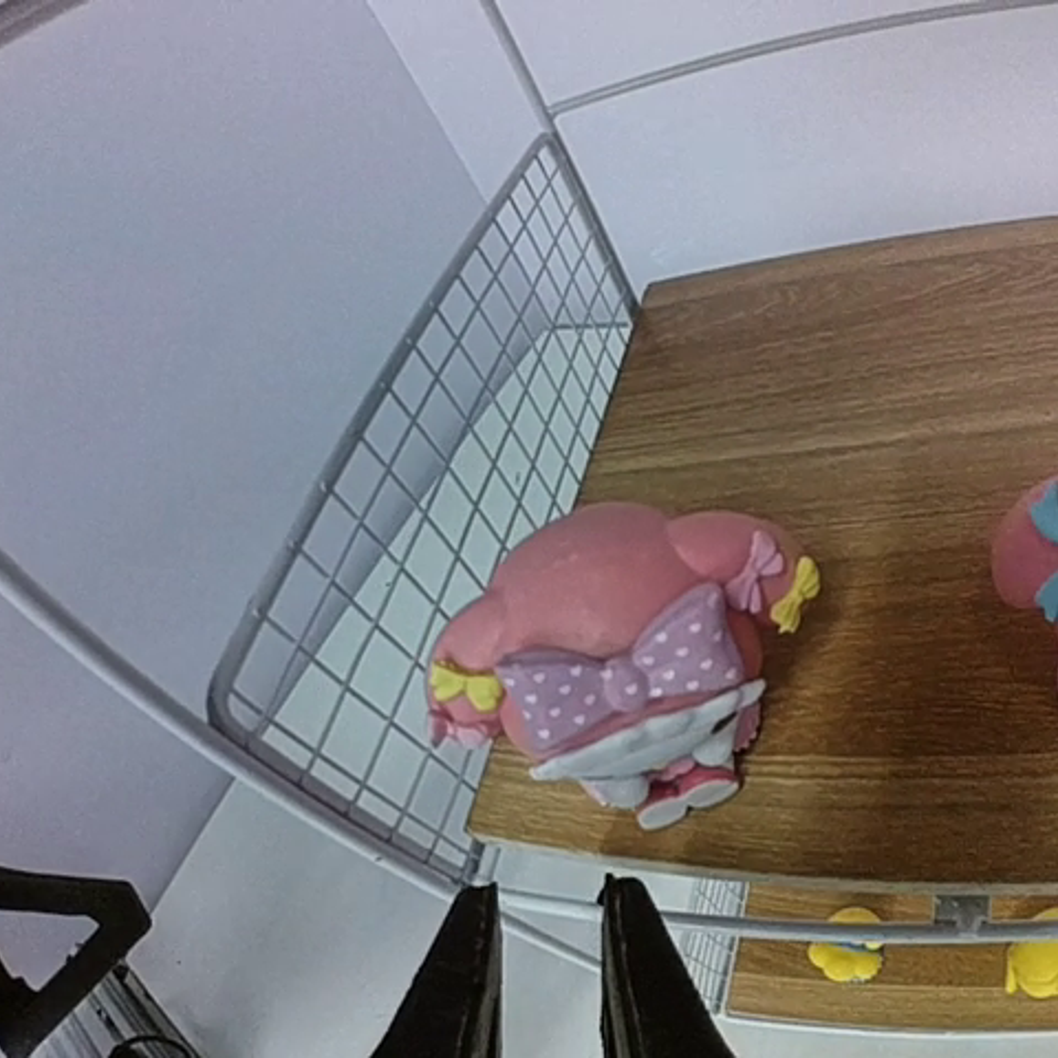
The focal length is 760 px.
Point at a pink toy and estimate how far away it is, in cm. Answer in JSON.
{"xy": [605, 649], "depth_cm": 9.4}
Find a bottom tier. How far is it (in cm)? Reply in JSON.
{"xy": [944, 990], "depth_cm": 25.4}
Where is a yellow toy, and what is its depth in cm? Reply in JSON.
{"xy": [1045, 968], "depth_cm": 20.5}
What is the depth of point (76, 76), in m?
0.38
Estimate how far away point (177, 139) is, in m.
0.45
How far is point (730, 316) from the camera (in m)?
0.22
